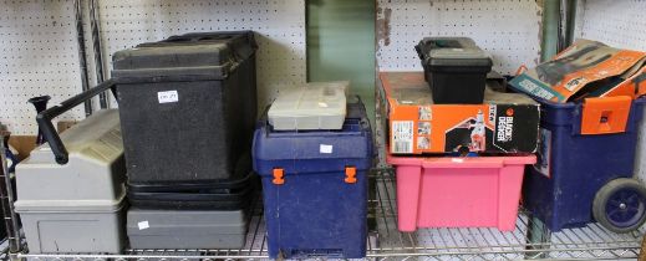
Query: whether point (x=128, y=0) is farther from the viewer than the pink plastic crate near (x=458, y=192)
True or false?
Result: True
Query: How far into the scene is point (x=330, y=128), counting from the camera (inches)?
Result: 82.4
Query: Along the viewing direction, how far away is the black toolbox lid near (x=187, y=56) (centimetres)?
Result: 207.2
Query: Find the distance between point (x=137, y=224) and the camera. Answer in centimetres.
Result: 219.6
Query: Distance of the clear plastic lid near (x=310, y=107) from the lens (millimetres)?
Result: 2124
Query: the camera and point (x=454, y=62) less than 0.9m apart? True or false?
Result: False
